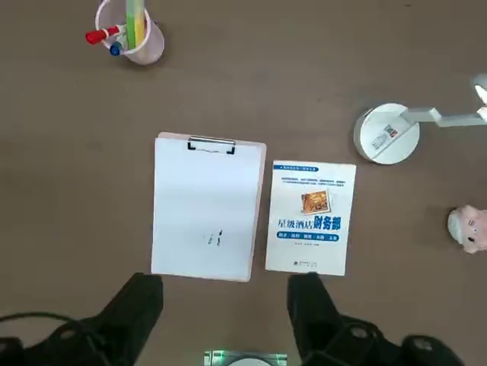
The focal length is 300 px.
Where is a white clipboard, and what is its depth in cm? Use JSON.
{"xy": [207, 177], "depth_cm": 61.4}
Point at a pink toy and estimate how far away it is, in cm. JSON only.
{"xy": [467, 221], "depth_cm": 57.6}
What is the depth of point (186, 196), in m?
0.623
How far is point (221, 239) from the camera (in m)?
0.643
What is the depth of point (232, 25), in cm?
56.5
